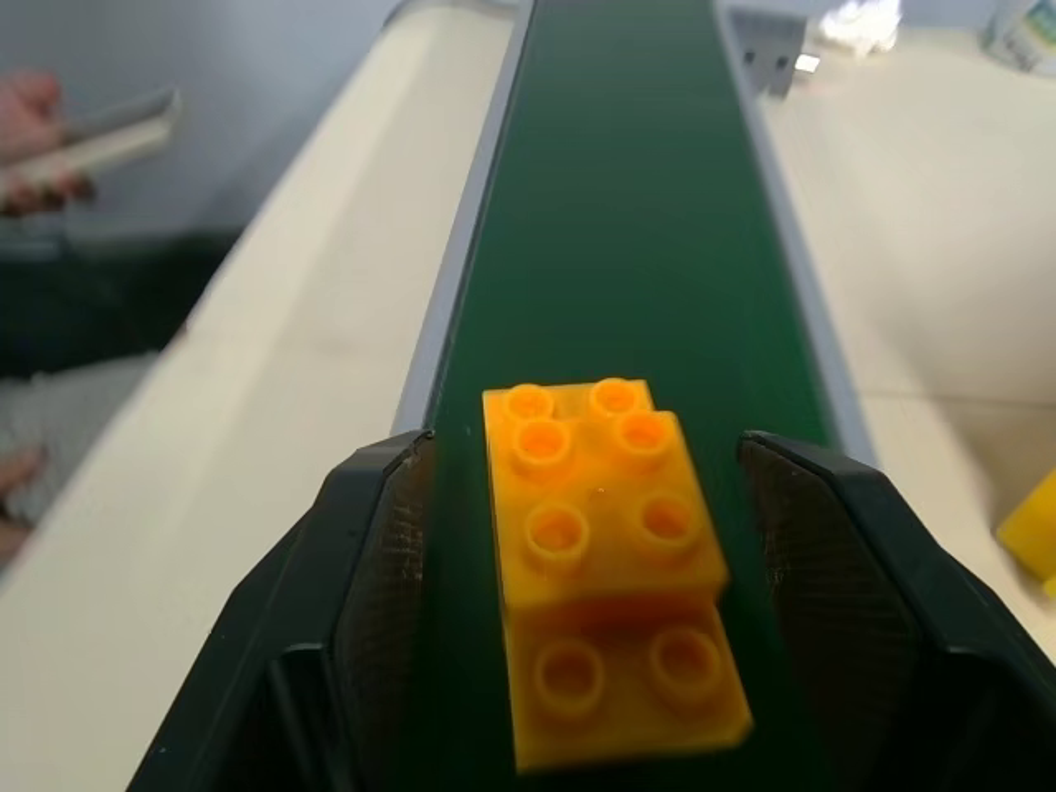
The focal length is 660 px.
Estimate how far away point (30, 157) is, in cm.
45.7
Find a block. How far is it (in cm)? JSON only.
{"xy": [611, 561], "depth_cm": 8.8}
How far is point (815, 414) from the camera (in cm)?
12.4
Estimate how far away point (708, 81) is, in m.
0.226
